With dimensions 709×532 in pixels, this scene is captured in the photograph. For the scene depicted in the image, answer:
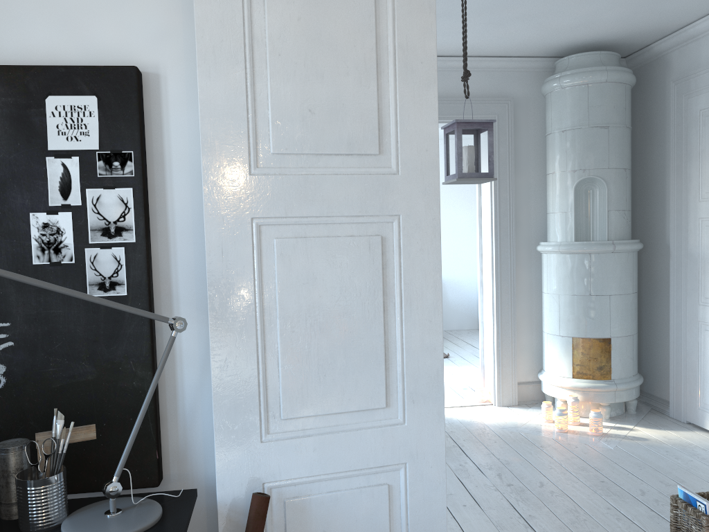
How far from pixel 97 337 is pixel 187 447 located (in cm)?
41

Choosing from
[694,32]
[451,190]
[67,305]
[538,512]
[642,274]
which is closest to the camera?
[67,305]

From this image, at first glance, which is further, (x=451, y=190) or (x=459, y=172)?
(x=451, y=190)

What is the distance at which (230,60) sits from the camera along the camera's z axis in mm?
1583

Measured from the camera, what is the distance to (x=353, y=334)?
1.72 m

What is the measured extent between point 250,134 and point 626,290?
3.75 metres

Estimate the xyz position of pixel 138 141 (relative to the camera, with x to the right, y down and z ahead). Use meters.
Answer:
(-0.59, -0.37, 1.67)

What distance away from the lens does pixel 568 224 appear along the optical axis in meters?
4.63

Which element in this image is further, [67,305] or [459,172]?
[459,172]

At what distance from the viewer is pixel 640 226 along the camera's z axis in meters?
5.04

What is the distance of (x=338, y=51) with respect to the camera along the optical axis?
166 cm

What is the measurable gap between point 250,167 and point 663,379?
4317 mm

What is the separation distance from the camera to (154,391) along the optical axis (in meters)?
1.72

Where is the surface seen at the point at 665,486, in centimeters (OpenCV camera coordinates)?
(172, 116, 340)

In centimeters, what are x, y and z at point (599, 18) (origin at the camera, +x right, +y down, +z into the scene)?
(161, -170, 403)

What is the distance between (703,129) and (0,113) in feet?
13.9

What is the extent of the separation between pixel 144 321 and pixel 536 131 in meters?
4.13

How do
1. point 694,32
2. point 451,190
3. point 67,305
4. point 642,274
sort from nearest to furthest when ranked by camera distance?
1. point 67,305
2. point 694,32
3. point 642,274
4. point 451,190

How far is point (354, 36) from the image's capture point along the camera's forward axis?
1.67m

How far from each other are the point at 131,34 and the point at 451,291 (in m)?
7.75

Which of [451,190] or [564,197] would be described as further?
[451,190]

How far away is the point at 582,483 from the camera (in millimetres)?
3481

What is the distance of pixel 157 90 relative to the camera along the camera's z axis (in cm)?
172
